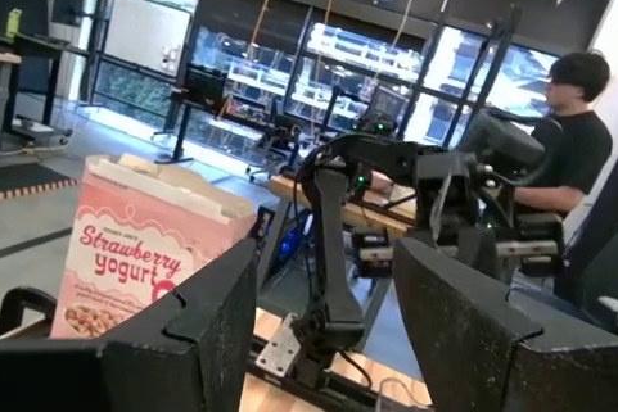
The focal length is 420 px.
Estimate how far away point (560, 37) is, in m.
4.272
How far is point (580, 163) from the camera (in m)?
1.765
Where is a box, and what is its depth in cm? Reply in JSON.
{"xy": [159, 223], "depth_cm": 45.8}
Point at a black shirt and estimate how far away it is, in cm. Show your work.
Location: (582, 144)
Opposite edges: (570, 187), (573, 116)
Size in pixels = sqrt((573 - 570)^2 + (187 - 116)^2) = 71 px
Real size: about 32.0 cm
Depth = focal length * real size / size in pixels = 420 * 32.0 / 71 = 189.3 cm
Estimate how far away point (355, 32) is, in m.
4.559
